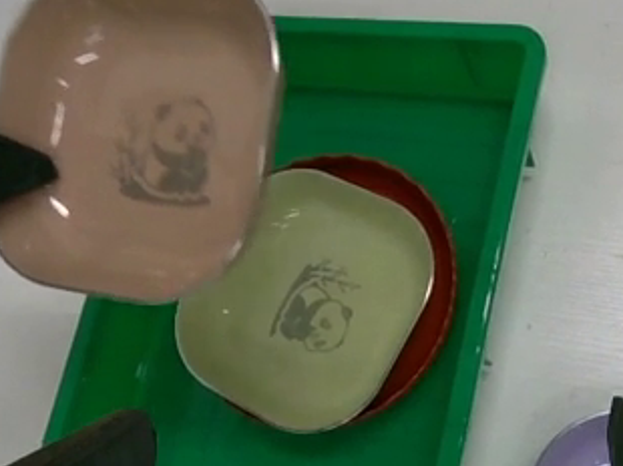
quick check: the point at (585, 127) or the point at (232, 157) closer to cam? the point at (232, 157)
How far back from the lens is the point at (447, 436)? Measure in cm. 38.2 cm
What's the camera depth reading for the point at (318, 238)? Measure in cm. 49.5 cm
I'd like to know which is nearer the camera: the point at (236, 47) or the point at (441, 169). the point at (236, 47)
What is the distance between the camera and the point at (366, 416)? Measure in cm. 43.6 cm
The point at (236, 47) is how far from the point at (441, 169)? Measure in cm. 17.9 cm
How far are the point at (318, 238) and the point at (447, 436) from each other? Measure in cm. 16.1 cm
